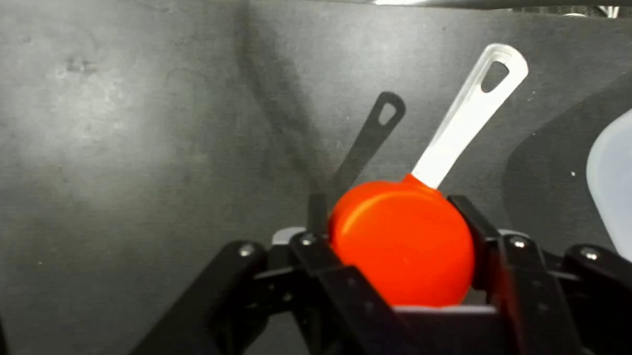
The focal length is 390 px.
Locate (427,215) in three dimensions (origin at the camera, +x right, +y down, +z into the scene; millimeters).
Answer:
(39, 13, 134)

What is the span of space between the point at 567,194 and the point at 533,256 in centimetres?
17.8

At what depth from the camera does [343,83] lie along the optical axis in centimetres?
23.3

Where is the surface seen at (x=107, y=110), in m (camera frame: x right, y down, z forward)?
(-0.119, -0.038, 0.222)

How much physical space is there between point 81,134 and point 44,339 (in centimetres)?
12.8

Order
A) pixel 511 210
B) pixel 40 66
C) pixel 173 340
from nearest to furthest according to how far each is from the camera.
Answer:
pixel 173 340
pixel 40 66
pixel 511 210

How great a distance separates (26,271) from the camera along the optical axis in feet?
0.756

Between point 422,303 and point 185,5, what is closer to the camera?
point 422,303

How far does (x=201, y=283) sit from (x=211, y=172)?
0.460 feet

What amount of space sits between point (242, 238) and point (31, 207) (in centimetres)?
12.2

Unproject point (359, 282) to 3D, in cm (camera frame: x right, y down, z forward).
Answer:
(1.1, 2.6, 9.5)

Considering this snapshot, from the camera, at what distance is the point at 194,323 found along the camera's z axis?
0.283 feet

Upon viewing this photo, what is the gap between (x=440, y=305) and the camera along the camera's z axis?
0.129m

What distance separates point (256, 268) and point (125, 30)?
177mm

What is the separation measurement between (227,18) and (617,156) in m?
0.264

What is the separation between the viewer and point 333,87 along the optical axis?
232mm

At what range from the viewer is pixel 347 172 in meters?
0.241

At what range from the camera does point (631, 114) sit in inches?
9.87

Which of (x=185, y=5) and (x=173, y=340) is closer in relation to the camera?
(x=173, y=340)

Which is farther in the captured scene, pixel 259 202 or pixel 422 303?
pixel 259 202

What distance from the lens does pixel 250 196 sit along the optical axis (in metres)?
0.237

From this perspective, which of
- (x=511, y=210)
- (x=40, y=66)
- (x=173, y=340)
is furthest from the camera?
(x=511, y=210)

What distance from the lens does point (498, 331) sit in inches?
3.45
